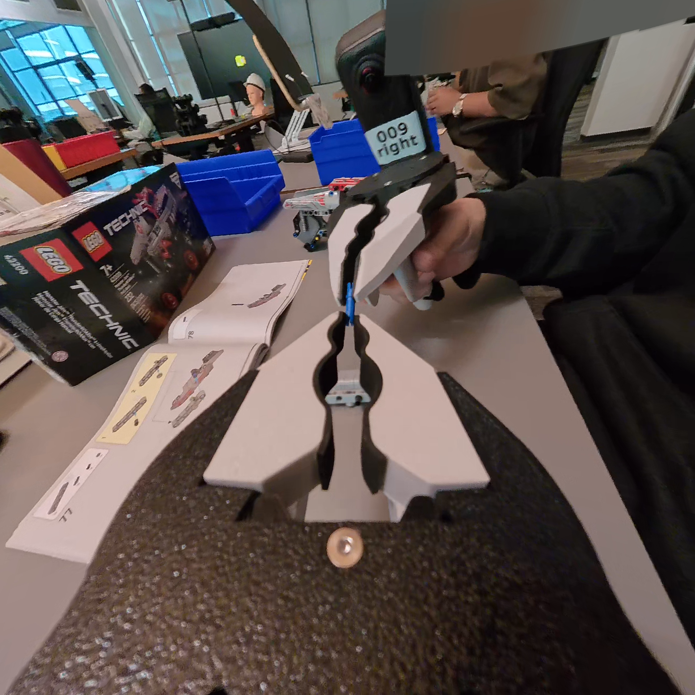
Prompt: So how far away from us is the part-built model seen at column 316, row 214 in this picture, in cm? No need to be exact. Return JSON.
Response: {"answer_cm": 42}

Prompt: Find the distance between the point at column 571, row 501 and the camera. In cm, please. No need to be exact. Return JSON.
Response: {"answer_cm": 17}

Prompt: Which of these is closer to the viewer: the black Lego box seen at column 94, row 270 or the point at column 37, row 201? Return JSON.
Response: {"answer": "black Lego box seen at column 94, row 270"}

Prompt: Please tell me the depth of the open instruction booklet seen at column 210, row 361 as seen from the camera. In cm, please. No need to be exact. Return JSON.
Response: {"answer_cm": 29}

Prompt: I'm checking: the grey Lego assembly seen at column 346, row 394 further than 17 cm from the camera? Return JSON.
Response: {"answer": true}

